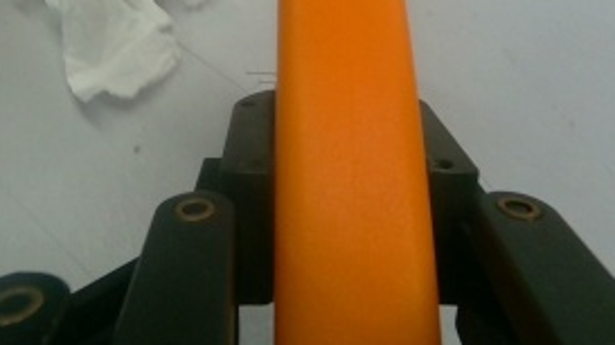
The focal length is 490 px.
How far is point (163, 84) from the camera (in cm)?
21.2
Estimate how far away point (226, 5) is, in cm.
23.1
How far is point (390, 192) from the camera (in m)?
0.07
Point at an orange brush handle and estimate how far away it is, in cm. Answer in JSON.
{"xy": [354, 280], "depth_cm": 6.7}
